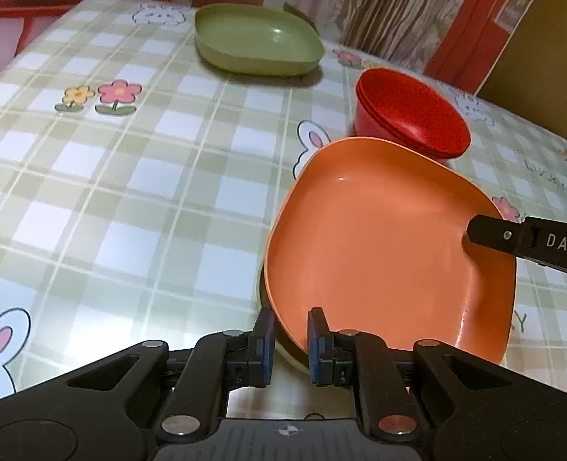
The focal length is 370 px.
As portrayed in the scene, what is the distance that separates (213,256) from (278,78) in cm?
21.5

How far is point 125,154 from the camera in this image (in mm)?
245

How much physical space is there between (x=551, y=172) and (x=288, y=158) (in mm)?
399

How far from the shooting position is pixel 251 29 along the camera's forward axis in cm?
38.7

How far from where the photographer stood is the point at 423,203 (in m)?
0.221

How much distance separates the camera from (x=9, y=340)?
153 millimetres

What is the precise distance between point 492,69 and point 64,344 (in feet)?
2.072

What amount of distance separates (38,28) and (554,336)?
789 mm

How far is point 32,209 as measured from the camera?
0.200 metres

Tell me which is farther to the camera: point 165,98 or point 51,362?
point 165,98

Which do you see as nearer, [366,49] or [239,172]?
[239,172]

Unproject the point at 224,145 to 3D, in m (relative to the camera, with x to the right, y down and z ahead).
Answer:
(-0.045, -0.065, 0.275)

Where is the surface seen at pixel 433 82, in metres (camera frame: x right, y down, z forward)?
(0.210, -0.208, 0.461)

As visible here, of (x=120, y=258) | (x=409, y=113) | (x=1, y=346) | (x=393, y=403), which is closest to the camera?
(x=393, y=403)

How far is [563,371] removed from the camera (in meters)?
0.234

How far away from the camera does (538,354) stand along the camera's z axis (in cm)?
23.7

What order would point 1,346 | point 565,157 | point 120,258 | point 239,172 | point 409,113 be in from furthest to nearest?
point 565,157 > point 409,113 > point 239,172 > point 120,258 > point 1,346

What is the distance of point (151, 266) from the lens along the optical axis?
20.4 centimetres

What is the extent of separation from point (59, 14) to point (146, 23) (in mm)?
240

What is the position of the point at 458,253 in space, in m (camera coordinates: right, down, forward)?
(0.107, 0.014, 0.209)

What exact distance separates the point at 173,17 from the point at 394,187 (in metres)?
0.351

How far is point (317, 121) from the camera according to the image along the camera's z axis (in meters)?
0.321

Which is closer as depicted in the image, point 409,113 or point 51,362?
point 51,362
